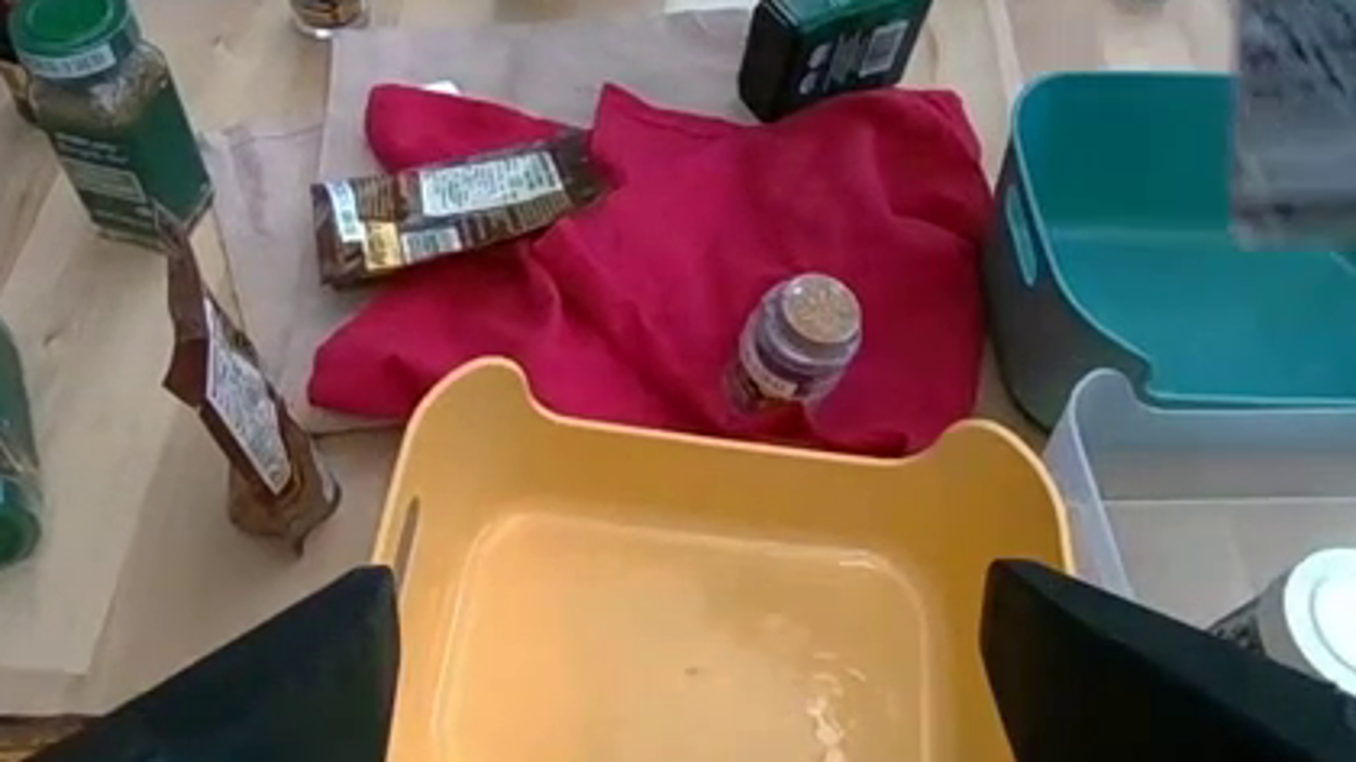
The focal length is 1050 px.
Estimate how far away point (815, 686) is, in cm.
37.2
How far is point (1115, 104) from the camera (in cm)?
44.8
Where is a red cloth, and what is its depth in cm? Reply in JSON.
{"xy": [844, 192], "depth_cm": 46.9}
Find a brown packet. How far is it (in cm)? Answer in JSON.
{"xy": [440, 208], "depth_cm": 44.9}
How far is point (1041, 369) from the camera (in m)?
0.414
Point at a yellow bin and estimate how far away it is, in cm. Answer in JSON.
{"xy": [692, 602], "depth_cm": 38.9}
